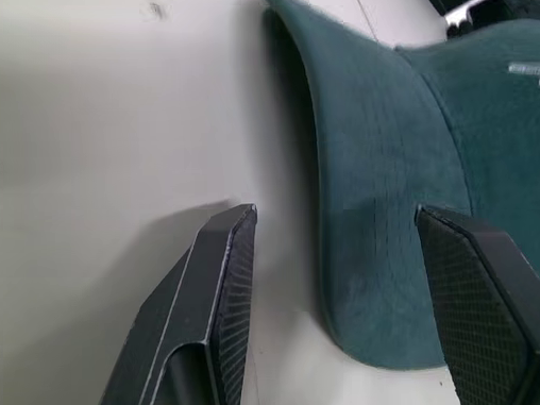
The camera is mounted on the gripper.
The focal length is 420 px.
[request] Who's farther from the camera here, point (79, 245) or point (368, 319)?
[reply] Point (368, 319).
[request] Point (351, 76) or point (468, 283), which one's closer?
[reply] Point (468, 283).
[request] How far does the camera sit from point (93, 188)? Roughly is fine.
[reply] About 86 mm.
[request] What's the camera's distance to point (466, 299)? Roughly is fine.
[reply] About 73 mm.
[request] Estimate the distance that separates point (203, 380) and point (468, 283). Roughly is fine.
[reply] About 47 mm.
[request] In the actual world, point (79, 245) is how far from point (351, 76)? Roughly is fine.
[reply] About 101 mm.
[request] How far off is point (203, 380) from whoever took this picture? Roughly is fine.
[reply] About 62 mm.
